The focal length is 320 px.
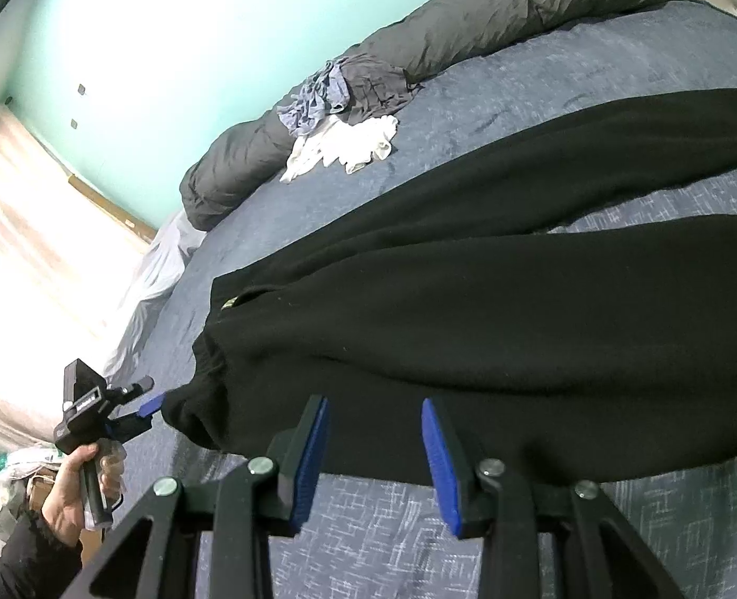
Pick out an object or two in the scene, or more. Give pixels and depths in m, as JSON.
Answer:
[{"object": "blue bed", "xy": [388, 557], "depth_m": 0.162}, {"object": "black trousers", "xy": [509, 299], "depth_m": 0.202}]

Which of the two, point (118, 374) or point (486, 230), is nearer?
point (486, 230)

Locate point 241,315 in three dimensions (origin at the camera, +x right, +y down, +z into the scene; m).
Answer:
(-0.154, 0.018, 0.374)

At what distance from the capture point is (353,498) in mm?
214

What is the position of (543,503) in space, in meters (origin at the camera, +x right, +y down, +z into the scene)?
(0.045, 0.051, 0.062)

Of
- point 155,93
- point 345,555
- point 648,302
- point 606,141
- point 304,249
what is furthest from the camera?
point 155,93

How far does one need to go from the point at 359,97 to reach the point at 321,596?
36.00 inches

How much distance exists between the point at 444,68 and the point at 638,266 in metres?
0.736

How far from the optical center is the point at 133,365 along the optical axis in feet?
2.969

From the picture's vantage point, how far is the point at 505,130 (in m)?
0.366

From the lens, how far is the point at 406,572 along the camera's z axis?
14.8 centimetres

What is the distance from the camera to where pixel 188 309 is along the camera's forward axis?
2.596ft

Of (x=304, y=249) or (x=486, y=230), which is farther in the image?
(x=304, y=249)

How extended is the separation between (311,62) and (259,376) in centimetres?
114.0

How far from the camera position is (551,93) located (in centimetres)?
35.0

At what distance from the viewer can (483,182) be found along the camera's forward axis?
28.2 cm

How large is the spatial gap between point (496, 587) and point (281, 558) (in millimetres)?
256

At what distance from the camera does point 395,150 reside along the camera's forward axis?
529mm
